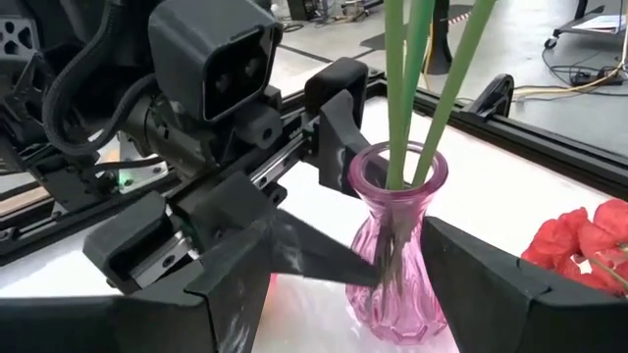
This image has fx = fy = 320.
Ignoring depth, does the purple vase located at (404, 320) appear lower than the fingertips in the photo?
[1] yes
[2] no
1

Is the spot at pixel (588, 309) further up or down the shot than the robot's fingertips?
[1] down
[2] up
1

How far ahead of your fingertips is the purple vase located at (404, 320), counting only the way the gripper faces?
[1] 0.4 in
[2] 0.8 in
2

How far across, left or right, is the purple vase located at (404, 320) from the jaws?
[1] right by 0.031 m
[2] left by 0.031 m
1

